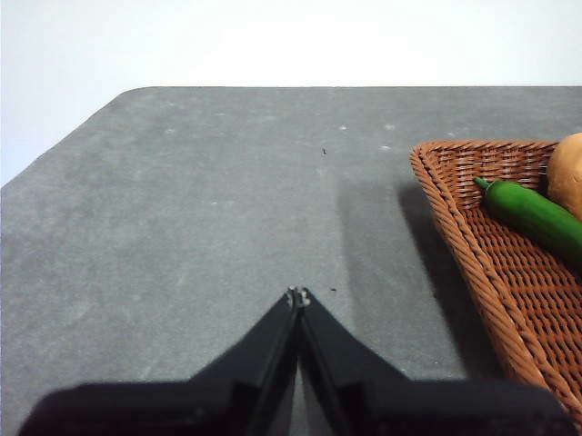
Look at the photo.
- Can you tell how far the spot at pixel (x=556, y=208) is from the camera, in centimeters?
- about 31.4 cm
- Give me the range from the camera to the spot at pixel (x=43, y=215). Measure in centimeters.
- about 38.0 cm
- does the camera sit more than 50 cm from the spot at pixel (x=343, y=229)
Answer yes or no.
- no
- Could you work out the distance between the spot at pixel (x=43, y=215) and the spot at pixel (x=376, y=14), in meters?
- about 0.558 m
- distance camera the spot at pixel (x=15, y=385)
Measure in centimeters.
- about 23.4 cm
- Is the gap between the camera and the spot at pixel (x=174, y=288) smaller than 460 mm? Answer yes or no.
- yes
